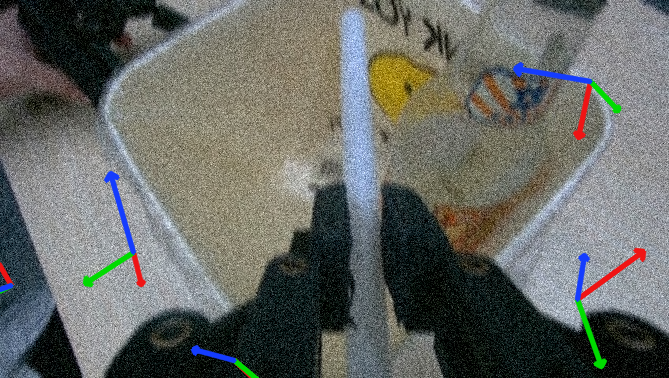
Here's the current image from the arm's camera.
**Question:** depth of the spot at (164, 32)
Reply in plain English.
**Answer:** The distance from the camera to the spot at (164, 32) is 0.367 m.

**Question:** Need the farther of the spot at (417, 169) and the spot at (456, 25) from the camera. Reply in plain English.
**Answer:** Of the spot at (417, 169) and the spot at (456, 25), the more distant from the viewpoint is the spot at (456, 25).

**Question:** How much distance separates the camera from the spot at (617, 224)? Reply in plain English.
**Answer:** The camera sees the spot at (617, 224) at a depth of 0.255 m.

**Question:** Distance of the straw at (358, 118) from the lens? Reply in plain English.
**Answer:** The z-distance from the camera to the straw at (358, 118) is 0.132 m.

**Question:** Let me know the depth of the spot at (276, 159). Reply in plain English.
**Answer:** The distance between the lens and the spot at (276, 159) is 0.263 m.

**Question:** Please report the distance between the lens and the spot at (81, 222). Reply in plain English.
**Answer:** The distance between the lens and the spot at (81, 222) is 0.277 m.

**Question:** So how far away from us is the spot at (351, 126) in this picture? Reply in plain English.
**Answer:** The camera depth at the spot at (351, 126) is 0.130 m.

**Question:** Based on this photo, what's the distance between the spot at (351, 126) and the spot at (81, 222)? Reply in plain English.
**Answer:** distance from the spot at (351, 126) to the spot at (81, 222) is roughly 0.263 m

